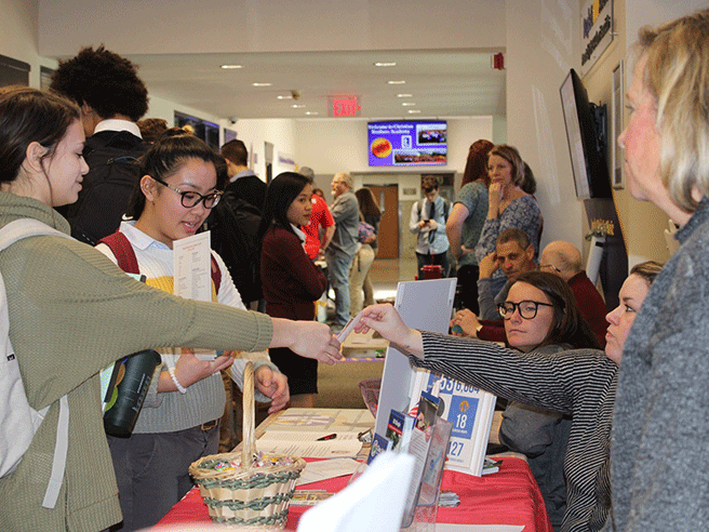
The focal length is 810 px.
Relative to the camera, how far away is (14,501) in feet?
4.97

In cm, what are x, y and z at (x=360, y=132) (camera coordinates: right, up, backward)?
(14, 320, -1948)

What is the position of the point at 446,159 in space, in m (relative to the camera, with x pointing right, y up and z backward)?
(2.17, 2.50, -19.15)

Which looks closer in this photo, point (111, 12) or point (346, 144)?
point (111, 12)

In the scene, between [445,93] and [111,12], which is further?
[445,93]

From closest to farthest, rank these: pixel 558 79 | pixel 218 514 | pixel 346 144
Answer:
pixel 218 514 → pixel 558 79 → pixel 346 144

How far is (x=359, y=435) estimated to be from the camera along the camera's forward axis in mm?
2519

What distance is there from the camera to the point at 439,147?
19.0 meters

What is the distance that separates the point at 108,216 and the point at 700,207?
2.15 meters

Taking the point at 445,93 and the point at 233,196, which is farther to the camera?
the point at 445,93

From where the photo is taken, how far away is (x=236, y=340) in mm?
1748

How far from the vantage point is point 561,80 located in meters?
6.29

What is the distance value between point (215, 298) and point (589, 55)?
11.7 feet

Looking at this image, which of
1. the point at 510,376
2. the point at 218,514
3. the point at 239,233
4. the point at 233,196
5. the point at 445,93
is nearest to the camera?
the point at 218,514

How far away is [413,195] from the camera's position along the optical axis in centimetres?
2004

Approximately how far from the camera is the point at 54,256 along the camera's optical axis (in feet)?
4.99

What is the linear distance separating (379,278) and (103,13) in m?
9.44

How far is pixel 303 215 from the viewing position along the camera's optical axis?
4498mm

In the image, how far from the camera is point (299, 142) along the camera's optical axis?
1982cm

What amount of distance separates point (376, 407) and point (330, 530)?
1.61m

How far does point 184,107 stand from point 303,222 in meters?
8.43

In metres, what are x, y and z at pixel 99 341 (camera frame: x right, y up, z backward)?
(-0.49, -0.15, -1.56)

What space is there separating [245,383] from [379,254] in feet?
64.4
